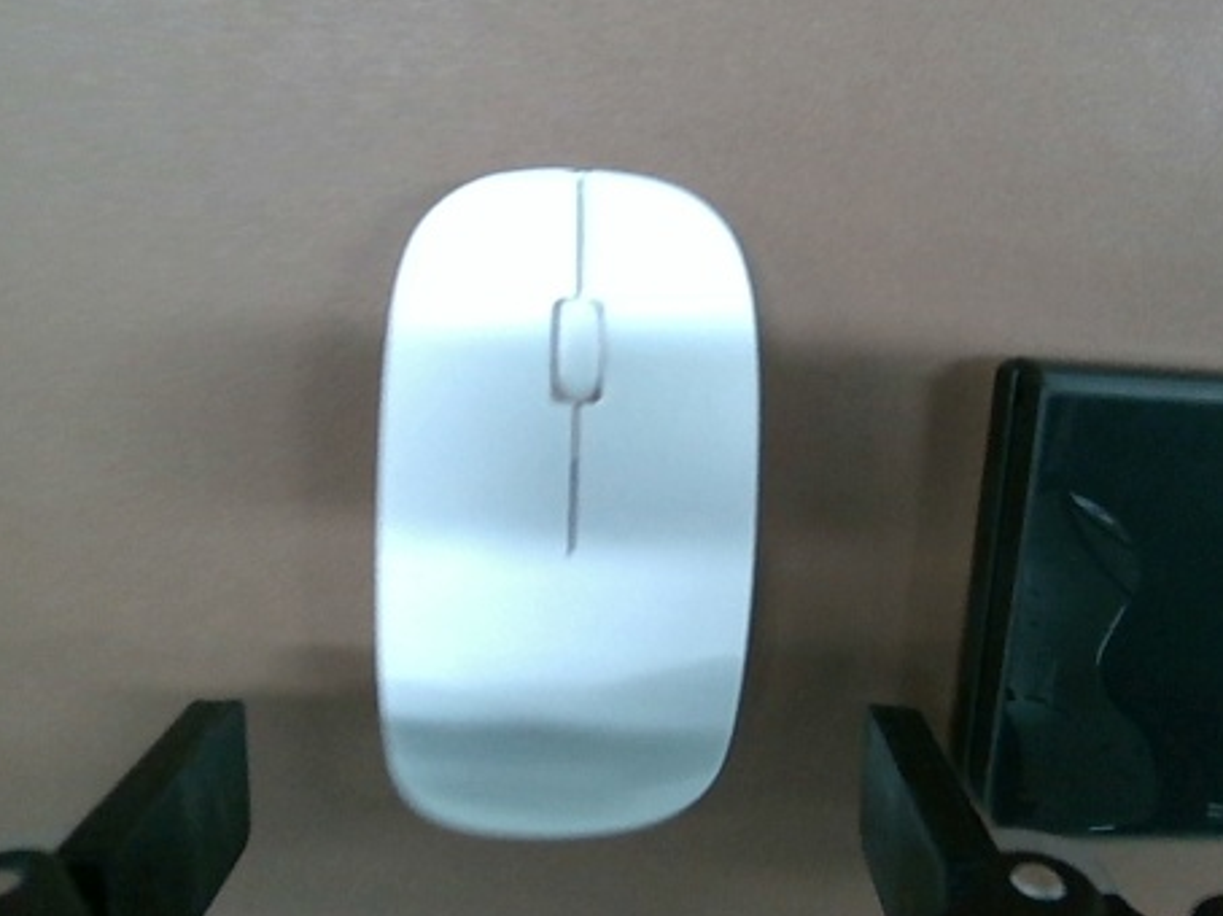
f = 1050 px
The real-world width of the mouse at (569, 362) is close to 59mm.
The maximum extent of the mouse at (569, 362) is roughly 110mm.
